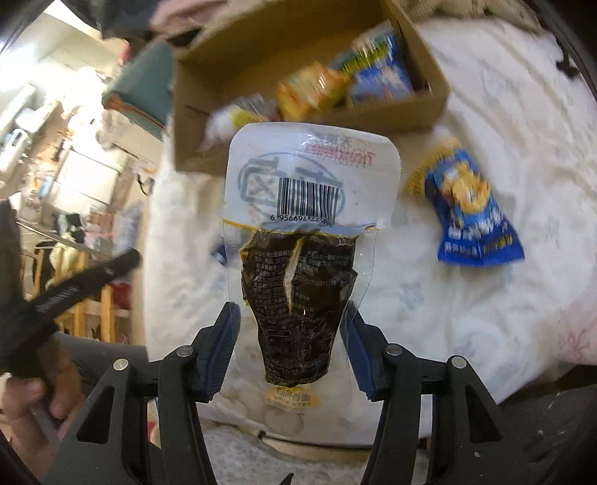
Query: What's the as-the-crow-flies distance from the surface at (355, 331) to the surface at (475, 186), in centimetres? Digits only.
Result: 14.2
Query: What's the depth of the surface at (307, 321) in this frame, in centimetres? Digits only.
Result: 9.9
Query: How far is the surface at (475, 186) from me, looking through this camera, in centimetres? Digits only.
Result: 12.5
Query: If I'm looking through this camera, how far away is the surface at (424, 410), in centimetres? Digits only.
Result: 12.9
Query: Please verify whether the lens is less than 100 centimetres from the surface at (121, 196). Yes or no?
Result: no
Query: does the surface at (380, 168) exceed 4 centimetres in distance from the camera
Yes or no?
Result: yes
